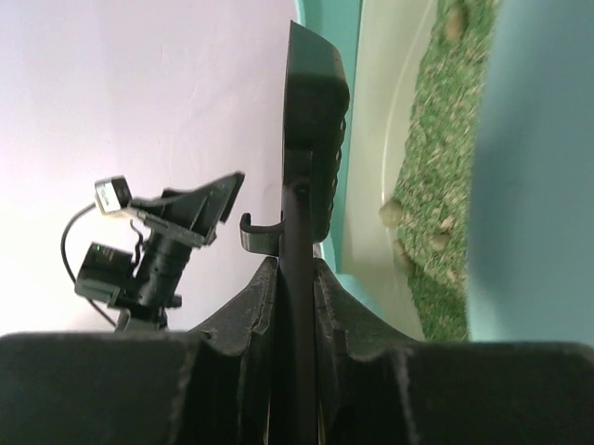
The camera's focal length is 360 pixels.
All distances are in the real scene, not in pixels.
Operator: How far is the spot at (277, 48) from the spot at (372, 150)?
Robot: 0.481 meters
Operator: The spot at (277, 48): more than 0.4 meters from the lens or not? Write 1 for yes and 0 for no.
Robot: 1
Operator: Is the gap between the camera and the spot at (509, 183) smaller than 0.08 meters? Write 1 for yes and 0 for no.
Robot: 0
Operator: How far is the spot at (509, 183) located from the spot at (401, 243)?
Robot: 0.317 meters
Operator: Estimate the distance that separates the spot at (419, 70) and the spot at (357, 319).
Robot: 0.357 meters
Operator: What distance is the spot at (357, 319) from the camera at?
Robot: 0.089 meters
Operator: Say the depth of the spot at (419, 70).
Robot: 0.375 meters
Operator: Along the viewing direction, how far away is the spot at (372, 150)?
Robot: 0.403 meters
